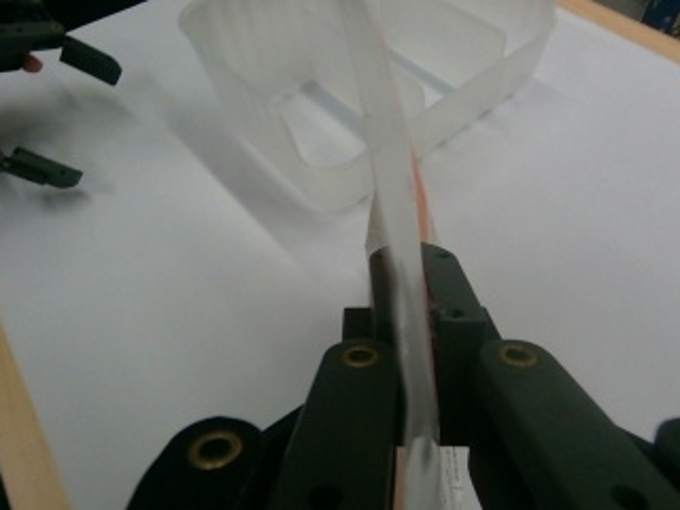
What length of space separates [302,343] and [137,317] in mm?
103

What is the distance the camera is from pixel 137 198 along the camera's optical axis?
1.095ft

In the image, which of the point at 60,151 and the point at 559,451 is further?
the point at 60,151

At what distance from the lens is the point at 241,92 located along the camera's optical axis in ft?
0.909

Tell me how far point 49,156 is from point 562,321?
38.1 cm

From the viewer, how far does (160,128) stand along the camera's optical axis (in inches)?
14.59

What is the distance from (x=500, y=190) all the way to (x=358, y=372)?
0.266m

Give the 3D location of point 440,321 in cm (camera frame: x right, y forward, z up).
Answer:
(1.7, 7.5, -1.1)

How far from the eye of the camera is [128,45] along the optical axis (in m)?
0.435

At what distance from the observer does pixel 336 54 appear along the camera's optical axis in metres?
0.359

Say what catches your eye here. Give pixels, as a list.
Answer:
- blurred pale strip (394,192)

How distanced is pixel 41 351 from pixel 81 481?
82 mm

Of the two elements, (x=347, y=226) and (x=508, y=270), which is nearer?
(x=508, y=270)

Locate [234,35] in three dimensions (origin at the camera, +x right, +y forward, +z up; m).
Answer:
(-0.071, 0.320, 0.151)

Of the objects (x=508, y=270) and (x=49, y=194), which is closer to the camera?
(x=508, y=270)

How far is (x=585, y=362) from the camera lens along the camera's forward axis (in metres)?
0.239

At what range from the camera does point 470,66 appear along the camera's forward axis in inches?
13.25

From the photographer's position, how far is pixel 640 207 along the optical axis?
286 mm
